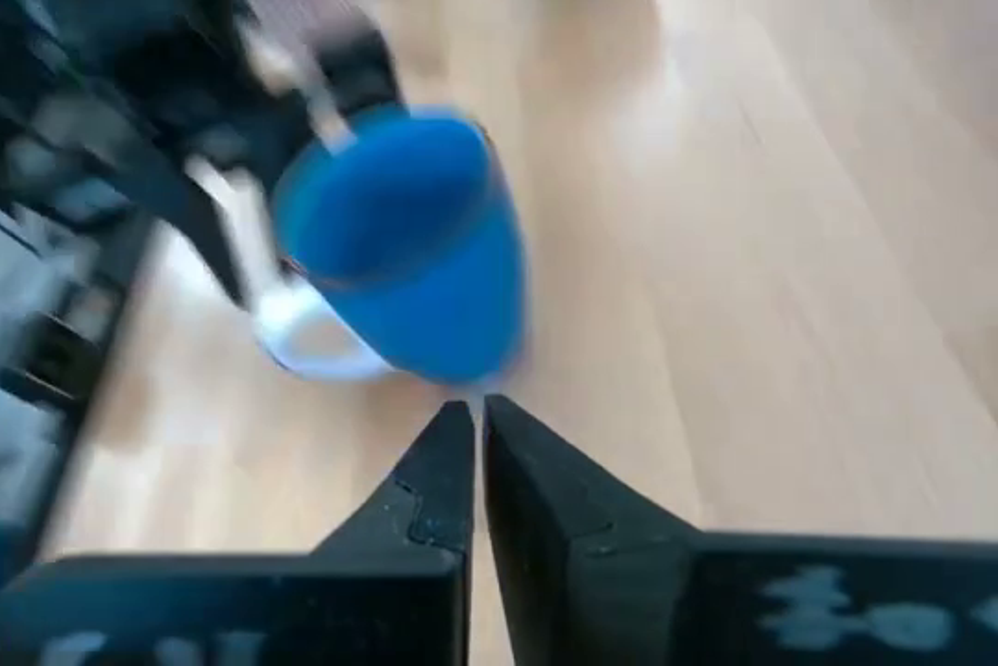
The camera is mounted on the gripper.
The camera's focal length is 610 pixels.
### the 3d offset from hand to the mug located at [396, 178] in hand frame
Roughly is fine. Answer in a sentence.
The move that takes the tool tip to the mug located at [396, 178], in its own frame, is 0.02 m left, 0.03 m up and 0.13 m forward.

